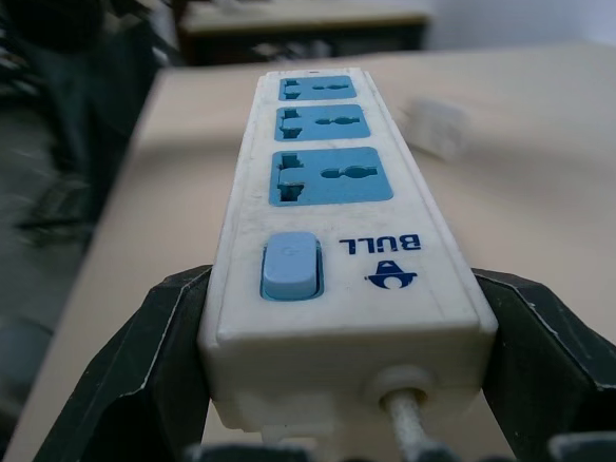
- In terms of depth, which comes first from the camera: the surface at 43,372 or the surface at 310,276? Tell me briefly.
- I'd say the surface at 310,276.
- quick q: the surface at 141,359 under 3 centimetres from the cam? True or false?
- False
- i need the depth for the surface at 545,365
Tell me briefly.
- Estimated at 6.3 centimetres.
- distance camera the surface at 280,107
Tell me briefly.
- That's 16.0 centimetres.
- depth of the surface at 120,233
Tell me briefly.
- Around 24.6 centimetres.
- What is the depth value of the surface at 291,192? Tell me briefly.
- Its depth is about 10.8 centimetres.
